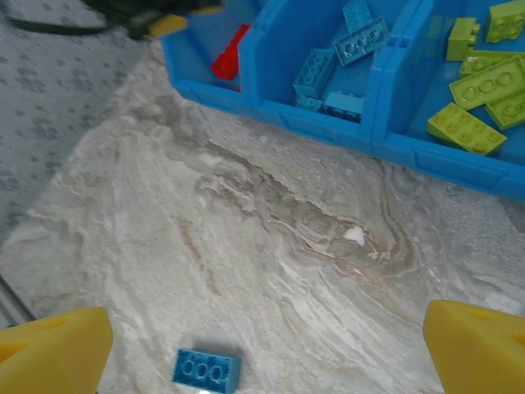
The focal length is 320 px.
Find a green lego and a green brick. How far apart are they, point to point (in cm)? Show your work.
Green lego: pixel (453, 125), depth: about 31.6 cm
Green brick: pixel (478, 89), depth: about 32.8 cm
Difference in the image plane: about 5.2 cm
Depth difference = 32.8 - 31.6 = 1.2 cm
Total distance = sqrt(difference in the image plane^2 + depth difference^2) = sqrt(5.2^2 + 1.2^2) = 5.3 cm
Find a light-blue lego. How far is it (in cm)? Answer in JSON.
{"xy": [205, 371], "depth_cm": 31.7}
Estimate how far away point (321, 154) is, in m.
0.39
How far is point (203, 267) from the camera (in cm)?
38.3
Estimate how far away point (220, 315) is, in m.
0.35
